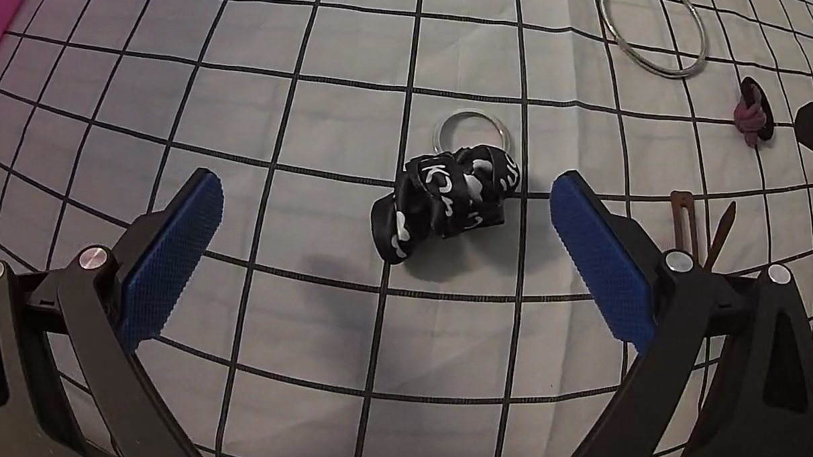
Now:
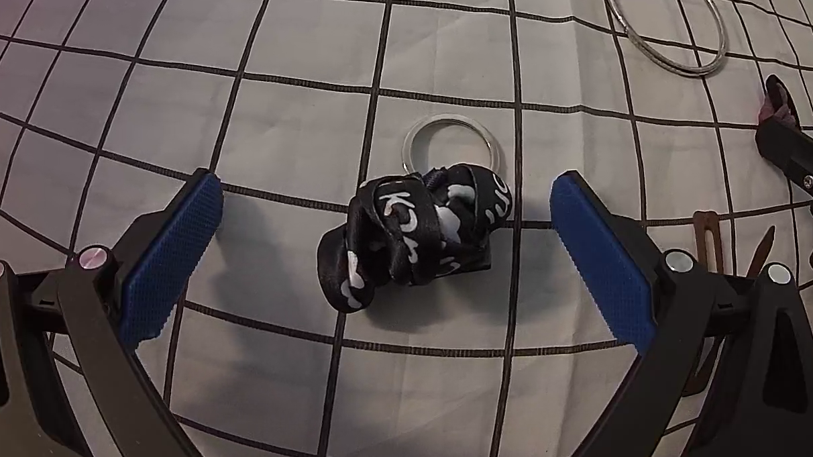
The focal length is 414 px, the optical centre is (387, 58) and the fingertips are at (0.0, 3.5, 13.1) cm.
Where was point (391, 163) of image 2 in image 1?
[424, 146]
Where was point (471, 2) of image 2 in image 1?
[486, 15]
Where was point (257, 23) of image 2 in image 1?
[308, 32]
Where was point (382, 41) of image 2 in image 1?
[414, 49]
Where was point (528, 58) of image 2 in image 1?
[533, 62]
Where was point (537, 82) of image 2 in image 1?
[540, 82]
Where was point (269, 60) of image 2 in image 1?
[320, 65]
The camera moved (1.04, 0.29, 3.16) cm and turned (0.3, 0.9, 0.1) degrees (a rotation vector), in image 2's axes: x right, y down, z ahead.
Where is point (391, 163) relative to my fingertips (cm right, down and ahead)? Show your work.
In image 1: (424, 146)
Lens distortion: small
Corrected for the turn = (424, 146) rotated by (-0.3, -0.9, -0.1) degrees = (418, 148)
Shift in x = 418 - 391 = 27 px
Pixels from centre = 418 - 387 = 31 px
Depth = (focal length * move right - pixels from centre * move ahead) / shift = (414 * 1.04 - 31 * 3.16) / 27 = (430.56 - 97.96) / 27 = 332.6 / 27 = 12.3 cm
Right of the camera = (x - centre x) * depth / focal length = (391 - 387) * 12.3 / 414 = 0.1 cm
Down from the camera = (y - centre y) * depth / focal length = (163 - 58) * 12.3 / 414 = 3.1 cm
Offset = (right, down, depth) - fingertips = (0.1, 3.1, 12.3) - (0.0, 3.5, 13.1) = (0.1, -0.4, -0.8) cm
Is that point where the fingertips would close? yes
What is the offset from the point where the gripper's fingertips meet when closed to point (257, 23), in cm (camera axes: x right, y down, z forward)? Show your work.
In image 1: (308, 32)
Lens distortion: too large to triangulate
Depth ≈ 14.8 cm
Right of the camera ≈ -4.8 cm
Down from the camera ≈ -1.3 cm
Offset = (right, down, depth) - fingertips = (-4.8, -1.3, 14.8) - (0.0, 3.5, 13.1) = (-4.8, -4.8, 1.7) cm
Is that point where the fingertips would close? no
